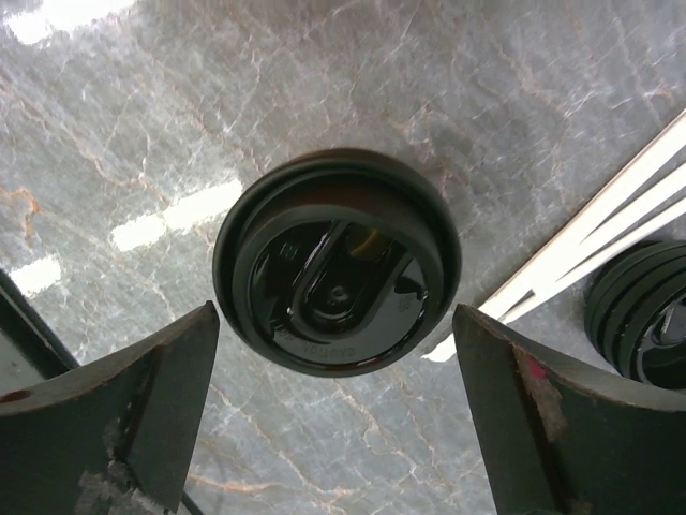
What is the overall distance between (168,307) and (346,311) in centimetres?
15.1

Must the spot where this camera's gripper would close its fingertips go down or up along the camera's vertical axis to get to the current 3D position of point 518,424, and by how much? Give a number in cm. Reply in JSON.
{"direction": "down", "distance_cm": 1.8}

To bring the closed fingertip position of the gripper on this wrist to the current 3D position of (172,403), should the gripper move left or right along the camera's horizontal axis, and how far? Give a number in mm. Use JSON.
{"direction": "left", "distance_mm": 42}

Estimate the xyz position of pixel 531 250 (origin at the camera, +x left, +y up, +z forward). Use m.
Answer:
(-0.118, 0.005, 0.259)

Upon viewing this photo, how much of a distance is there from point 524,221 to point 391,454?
0.20 m

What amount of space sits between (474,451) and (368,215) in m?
0.27

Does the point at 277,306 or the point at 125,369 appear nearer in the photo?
the point at 125,369

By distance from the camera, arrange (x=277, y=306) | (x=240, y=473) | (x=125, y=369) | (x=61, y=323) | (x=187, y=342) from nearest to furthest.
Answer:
(x=125, y=369), (x=187, y=342), (x=277, y=306), (x=61, y=323), (x=240, y=473)

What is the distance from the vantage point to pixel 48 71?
0.20 metres

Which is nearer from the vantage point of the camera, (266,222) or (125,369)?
(125,369)

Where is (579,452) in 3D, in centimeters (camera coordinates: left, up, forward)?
(-4.2, -3.4, 7.4)

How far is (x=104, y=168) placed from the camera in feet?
0.72

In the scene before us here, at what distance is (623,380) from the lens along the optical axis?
8.5cm

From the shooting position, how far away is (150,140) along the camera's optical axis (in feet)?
0.71

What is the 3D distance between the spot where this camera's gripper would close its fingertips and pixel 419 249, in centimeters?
3.8

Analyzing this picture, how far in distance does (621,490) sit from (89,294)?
0.879ft

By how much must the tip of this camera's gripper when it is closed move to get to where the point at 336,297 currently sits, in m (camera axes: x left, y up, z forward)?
(0.000, 0.007, 0.001)

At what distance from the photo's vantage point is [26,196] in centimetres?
22.3

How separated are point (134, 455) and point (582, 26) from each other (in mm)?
259

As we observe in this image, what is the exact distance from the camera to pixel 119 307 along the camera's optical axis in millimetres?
254

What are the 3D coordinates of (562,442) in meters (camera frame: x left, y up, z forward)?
(-0.042, -0.035, 0.079)

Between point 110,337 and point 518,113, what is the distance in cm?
27.5

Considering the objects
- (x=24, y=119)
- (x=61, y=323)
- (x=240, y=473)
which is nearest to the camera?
(x=24, y=119)

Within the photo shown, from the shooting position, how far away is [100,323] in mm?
257

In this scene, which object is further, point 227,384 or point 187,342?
point 227,384

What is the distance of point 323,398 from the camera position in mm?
295

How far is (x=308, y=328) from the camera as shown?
5.97 inches
